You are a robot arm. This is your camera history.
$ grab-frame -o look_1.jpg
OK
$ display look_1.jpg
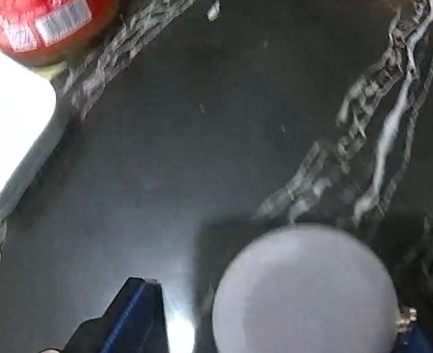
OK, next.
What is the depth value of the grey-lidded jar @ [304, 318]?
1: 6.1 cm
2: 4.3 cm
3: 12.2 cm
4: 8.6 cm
4
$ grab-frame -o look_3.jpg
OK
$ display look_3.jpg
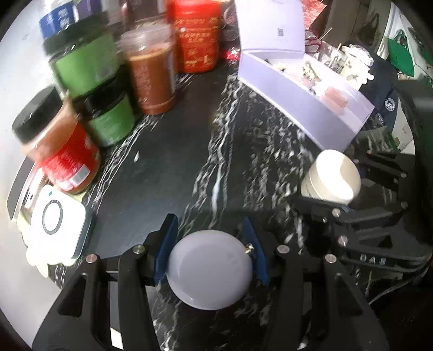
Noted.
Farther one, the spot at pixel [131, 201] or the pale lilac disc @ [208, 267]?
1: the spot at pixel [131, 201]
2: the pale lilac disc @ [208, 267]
1
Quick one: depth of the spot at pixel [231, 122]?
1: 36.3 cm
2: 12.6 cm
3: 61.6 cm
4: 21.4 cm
4
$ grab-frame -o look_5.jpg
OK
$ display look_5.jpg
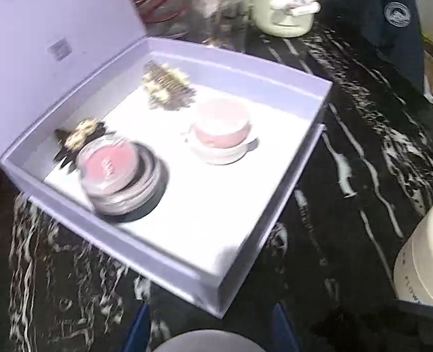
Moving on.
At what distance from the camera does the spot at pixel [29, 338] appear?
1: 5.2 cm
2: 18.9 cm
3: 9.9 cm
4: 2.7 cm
2
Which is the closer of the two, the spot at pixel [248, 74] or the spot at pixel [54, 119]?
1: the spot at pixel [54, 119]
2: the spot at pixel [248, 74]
1
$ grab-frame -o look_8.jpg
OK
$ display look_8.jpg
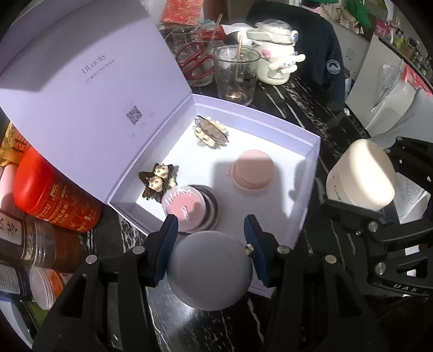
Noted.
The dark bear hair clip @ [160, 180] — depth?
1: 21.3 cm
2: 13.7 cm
1
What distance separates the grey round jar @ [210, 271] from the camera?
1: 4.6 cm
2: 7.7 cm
2
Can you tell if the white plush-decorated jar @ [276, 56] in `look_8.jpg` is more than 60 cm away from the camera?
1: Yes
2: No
2
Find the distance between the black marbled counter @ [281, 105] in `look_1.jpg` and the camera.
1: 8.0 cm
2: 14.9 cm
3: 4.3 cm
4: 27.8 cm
2
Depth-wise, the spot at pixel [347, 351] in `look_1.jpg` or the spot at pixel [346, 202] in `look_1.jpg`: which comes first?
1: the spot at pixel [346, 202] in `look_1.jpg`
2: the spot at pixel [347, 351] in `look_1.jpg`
2
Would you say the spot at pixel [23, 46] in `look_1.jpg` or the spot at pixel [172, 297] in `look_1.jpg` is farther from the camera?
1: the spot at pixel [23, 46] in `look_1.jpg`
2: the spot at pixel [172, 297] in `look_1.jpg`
1
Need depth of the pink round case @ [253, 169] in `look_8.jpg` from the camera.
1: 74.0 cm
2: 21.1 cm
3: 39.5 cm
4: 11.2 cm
2
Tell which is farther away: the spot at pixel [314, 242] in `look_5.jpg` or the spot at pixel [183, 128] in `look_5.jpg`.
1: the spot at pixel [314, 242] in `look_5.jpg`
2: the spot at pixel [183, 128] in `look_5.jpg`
2
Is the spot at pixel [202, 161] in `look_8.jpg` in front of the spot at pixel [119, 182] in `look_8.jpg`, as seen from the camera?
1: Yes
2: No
2
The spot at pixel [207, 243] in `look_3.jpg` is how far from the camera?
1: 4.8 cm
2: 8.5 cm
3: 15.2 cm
2
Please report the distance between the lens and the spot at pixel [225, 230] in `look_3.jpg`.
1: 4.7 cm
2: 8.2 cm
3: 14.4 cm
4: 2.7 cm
3
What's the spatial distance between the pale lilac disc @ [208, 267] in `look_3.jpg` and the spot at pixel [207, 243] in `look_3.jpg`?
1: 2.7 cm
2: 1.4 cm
2
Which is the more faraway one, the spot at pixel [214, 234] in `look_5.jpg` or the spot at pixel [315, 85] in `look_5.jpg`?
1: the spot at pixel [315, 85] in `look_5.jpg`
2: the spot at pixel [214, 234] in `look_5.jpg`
1
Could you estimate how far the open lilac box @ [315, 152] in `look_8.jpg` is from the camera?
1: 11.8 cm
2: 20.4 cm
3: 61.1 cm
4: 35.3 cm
2
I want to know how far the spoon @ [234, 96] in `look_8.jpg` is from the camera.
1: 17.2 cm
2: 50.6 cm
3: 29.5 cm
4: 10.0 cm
3
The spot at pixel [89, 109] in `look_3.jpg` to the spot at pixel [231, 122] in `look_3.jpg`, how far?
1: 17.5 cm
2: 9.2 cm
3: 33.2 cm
1
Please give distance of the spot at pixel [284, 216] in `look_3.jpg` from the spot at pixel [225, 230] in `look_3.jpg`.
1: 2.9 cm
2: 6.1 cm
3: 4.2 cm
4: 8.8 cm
2
